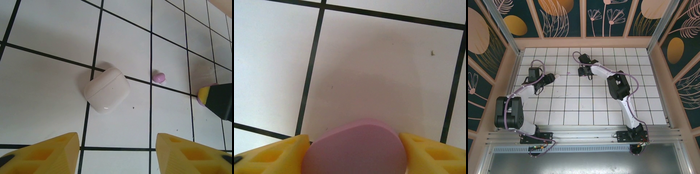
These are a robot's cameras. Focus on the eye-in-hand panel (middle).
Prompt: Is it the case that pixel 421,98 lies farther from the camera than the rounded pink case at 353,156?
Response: Yes.

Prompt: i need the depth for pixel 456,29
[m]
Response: 0.095 m.

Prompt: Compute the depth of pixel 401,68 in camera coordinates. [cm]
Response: 9.8 cm.

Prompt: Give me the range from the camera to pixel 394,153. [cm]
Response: 7.6 cm.

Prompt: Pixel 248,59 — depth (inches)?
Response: 4.3 in.

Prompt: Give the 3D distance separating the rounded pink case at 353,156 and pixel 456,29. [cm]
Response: 10.4 cm.

